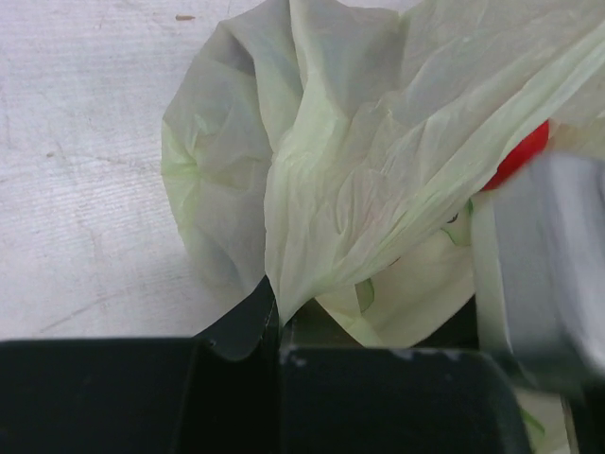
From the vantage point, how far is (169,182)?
9.49 inches

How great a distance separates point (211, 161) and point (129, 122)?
6.5 cm

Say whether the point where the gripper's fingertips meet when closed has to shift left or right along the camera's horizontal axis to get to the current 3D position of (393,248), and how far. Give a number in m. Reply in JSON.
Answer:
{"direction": "right", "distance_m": 0.035}

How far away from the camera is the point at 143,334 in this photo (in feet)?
0.777

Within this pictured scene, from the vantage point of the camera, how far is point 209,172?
221mm

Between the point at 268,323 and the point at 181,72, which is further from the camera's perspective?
the point at 181,72

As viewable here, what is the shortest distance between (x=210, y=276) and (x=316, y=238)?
0.469ft

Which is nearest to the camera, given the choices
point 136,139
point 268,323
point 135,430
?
point 135,430

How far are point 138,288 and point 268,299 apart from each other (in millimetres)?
162

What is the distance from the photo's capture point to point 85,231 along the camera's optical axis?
22.6 centimetres

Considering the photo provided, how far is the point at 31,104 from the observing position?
21.8 centimetres

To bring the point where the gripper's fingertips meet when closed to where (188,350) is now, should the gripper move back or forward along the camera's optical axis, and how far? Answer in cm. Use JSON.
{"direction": "back", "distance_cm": 11.4}

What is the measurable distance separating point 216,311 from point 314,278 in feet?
0.506

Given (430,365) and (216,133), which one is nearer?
(430,365)

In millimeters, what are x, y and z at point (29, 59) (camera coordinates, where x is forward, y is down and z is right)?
(217, -102, -160)

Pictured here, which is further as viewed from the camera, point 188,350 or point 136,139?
point 136,139

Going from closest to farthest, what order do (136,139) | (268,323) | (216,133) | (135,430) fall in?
(135,430)
(268,323)
(216,133)
(136,139)

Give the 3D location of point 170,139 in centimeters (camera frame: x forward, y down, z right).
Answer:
(23.8, -5.9, -8.4)

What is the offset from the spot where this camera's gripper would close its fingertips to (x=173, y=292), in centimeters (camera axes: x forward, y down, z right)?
(9.3, 2.3, -7.8)

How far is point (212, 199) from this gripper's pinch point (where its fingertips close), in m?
0.096

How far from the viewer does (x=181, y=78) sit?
0.802 ft

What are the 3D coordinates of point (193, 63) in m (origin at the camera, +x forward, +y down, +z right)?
(0.243, -0.110, -0.070)

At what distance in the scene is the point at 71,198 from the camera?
0.224 meters

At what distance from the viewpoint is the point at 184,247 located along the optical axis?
245mm

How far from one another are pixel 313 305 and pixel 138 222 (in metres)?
0.174

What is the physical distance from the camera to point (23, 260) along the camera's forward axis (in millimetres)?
216

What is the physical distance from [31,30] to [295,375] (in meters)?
0.278
